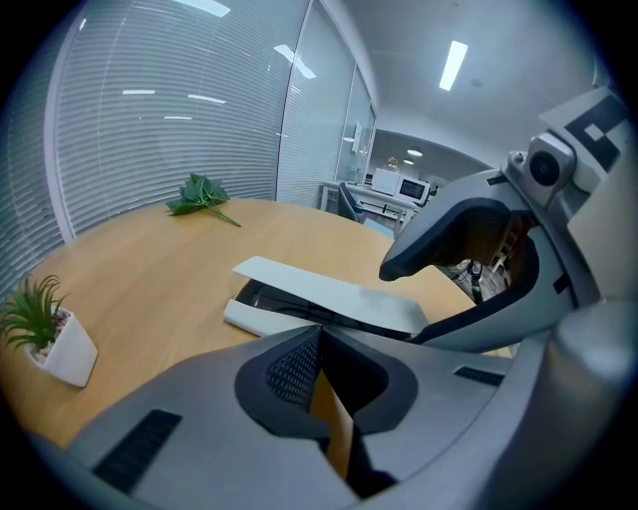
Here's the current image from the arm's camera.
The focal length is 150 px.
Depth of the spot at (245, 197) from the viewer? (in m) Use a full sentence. The distance from the camera to the spot at (245, 197) is 0.817 metres.
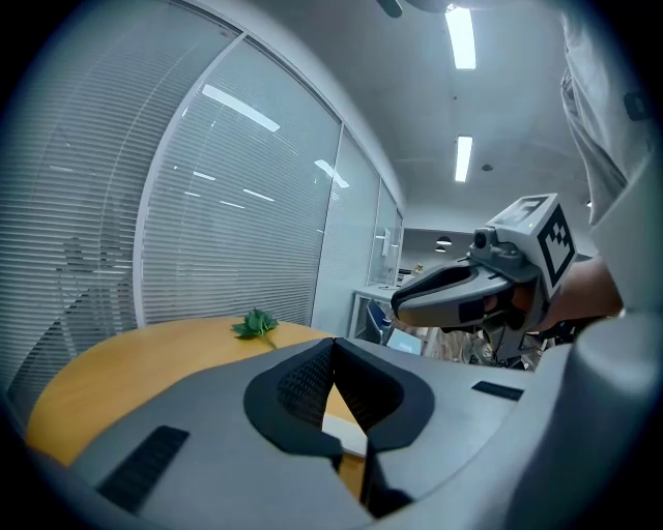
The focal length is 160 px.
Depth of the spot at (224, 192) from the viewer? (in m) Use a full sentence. The distance from the camera to the spot at (224, 192) is 0.642 metres.
